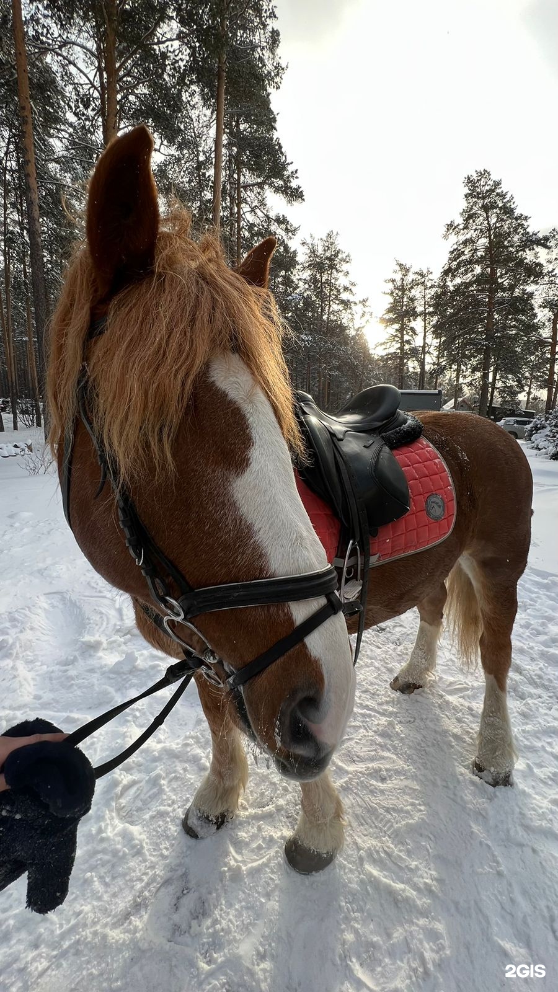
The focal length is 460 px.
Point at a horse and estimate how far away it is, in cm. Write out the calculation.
Pixel: (250, 506)
Edges: (89, 185), (488, 780)
Apparent size = sqrt((488 - 89)^2 + (780 - 185)^2) = 716 px
Actual size: about 150.0 cm
Depth = focal length * actual size / apparent size = 460 * 150.0 / 716 = 96.4 cm
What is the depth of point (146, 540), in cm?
96.1
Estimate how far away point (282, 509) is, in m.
0.917
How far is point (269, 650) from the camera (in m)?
0.892
